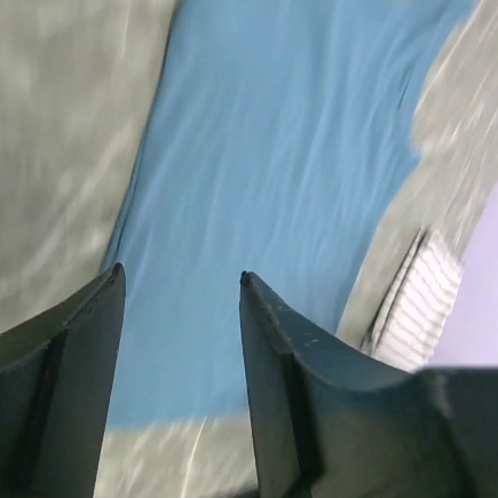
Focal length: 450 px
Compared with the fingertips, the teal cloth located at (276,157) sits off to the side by 0.068 m to the right.
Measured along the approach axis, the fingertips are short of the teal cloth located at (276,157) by 0.204 m.
